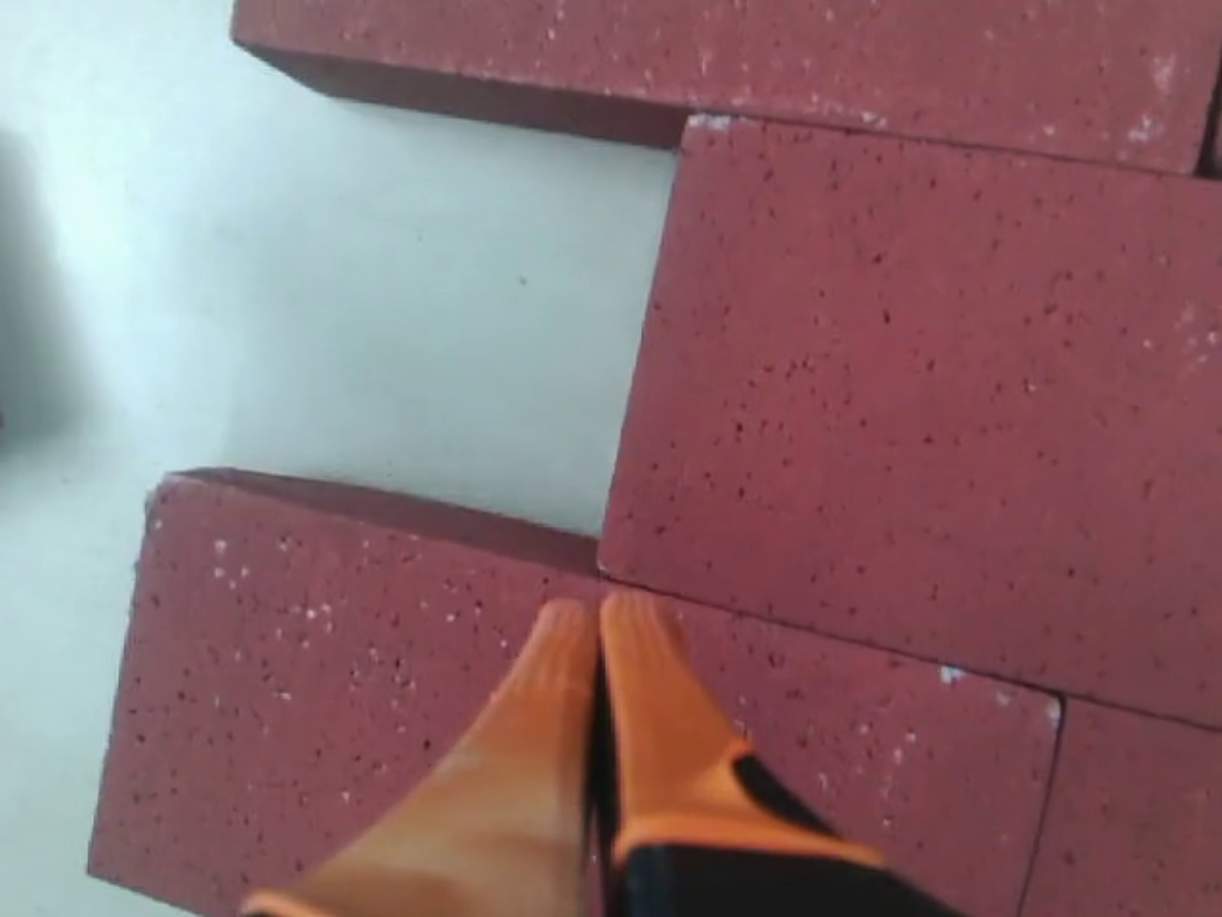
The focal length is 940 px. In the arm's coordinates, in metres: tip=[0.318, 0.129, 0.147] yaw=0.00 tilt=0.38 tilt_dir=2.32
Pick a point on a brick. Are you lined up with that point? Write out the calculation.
Brick: pixel (365, 669)
Going straight down, the gripper lands at: (717, 515)
Gap right in the picture ≈ -0.091 m
Gap up in the picture ≈ -0.046 m
Picture right, in the arm's axes = (cos(yaw), sin(yaw)) = (cos(0.00), sin(0.00)) = (1.000, 0.000)
Picture up, in the arm's axes = (-sin(yaw), cos(yaw)) = (0.000, 1.000)
Move = gap right × picture right + gap up × picture up = -0.091 × (1.000, 0.000) + (-0.046) × (0.000, 1.000) = (-0.091, -0.046) m
Goal = tip + move = (0.318, 0.129) + (-0.091, -0.046) = (0.227, 0.083) m
Distance to move = √((-0.091)² + (-0.046)²) = 0.102 m
Lined up (within 0.02 m)? 0.102 ≥ 0.02, so no
